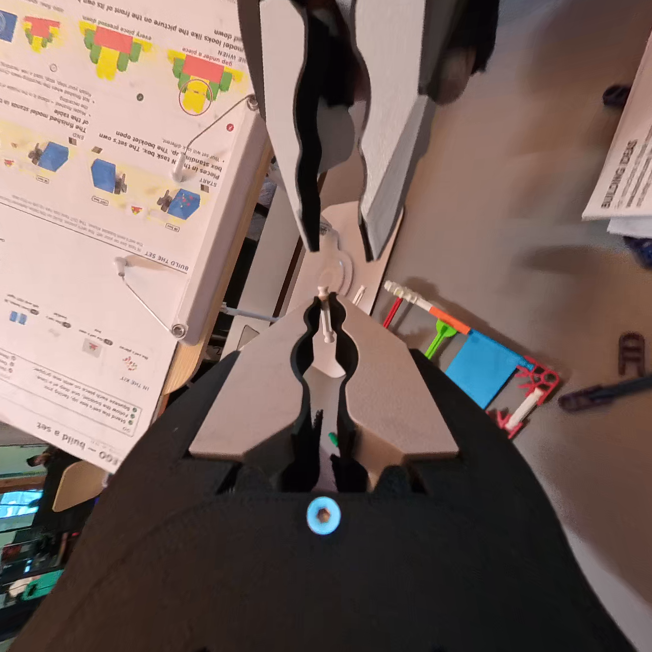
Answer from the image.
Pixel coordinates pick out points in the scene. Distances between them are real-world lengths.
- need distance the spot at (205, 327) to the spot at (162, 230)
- 9.5 cm
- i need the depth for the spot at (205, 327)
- 24.7 cm
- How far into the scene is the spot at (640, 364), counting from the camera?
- 15.2 cm
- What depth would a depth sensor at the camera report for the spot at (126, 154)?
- 24.3 cm
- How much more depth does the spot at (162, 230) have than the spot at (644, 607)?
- 10.8 cm
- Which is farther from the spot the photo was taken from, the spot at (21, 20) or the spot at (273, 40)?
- the spot at (21, 20)
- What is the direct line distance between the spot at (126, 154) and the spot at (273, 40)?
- 20.4 cm
